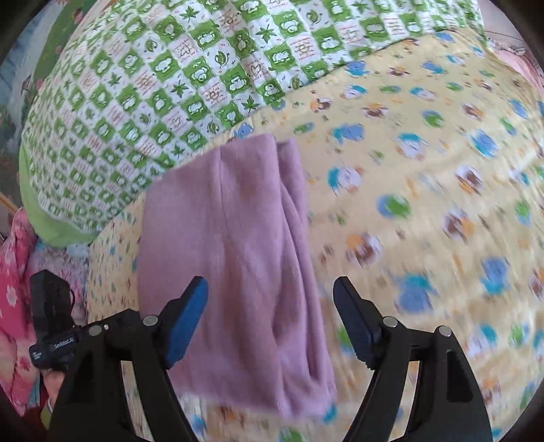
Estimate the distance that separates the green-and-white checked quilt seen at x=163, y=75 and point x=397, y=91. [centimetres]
32.3 cm
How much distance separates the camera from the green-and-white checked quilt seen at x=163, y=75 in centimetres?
22.3 cm
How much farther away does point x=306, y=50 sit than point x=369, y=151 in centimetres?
4.1 cm
